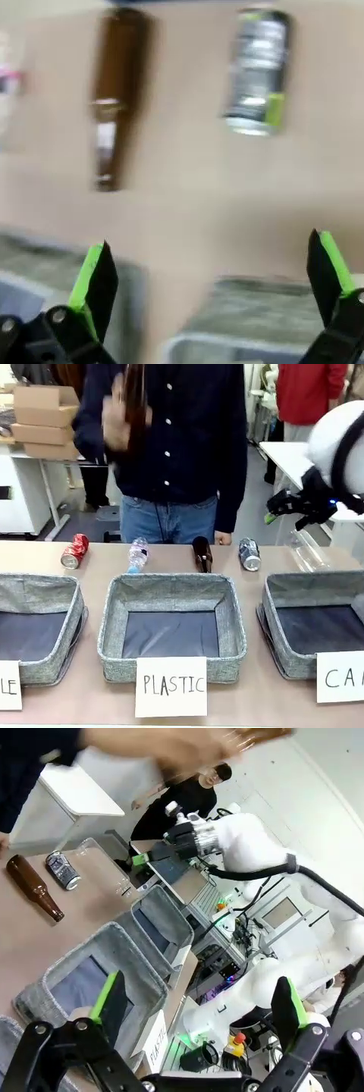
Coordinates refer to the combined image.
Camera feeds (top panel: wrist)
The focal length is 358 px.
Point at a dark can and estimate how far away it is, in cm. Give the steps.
Pixel: (257, 71)
Edges: (230, 67), (287, 74)
Size in pixels = sqrt((287 - 230)^2 + (74 - 67)^2) = 57 px
Physical size: about 5.1 cm
Depth = focal length * physical size / size in pixels = 358 * 5.1 / 57 = 32.0 cm
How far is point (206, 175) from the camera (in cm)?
35.9
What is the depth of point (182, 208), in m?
0.365
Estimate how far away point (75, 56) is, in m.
0.425
